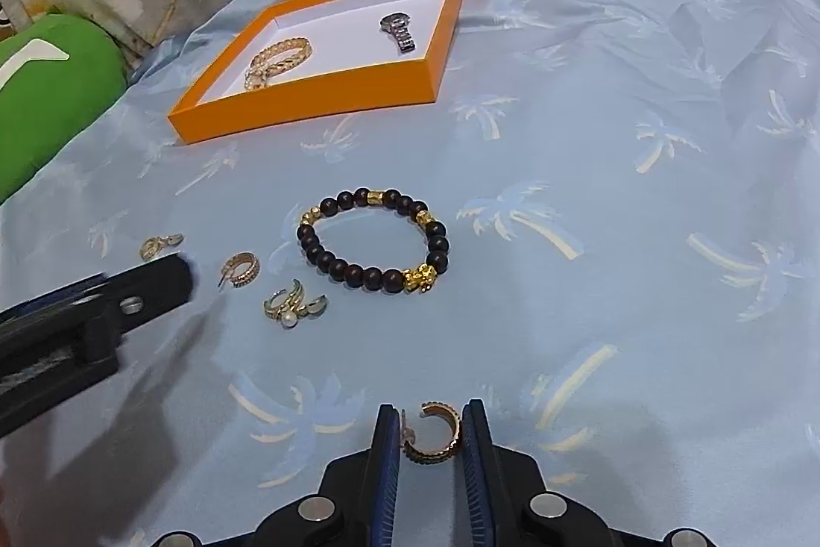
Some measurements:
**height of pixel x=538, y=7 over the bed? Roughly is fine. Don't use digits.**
Seventeen millimetres.

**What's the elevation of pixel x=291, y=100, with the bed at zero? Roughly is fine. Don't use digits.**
Sixteen millimetres.

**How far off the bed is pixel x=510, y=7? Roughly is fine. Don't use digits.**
Seventeen millimetres.

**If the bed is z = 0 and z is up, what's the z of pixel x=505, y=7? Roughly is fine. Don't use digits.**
Seventeen millimetres.

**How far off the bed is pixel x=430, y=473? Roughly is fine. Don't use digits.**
Zero millimetres.

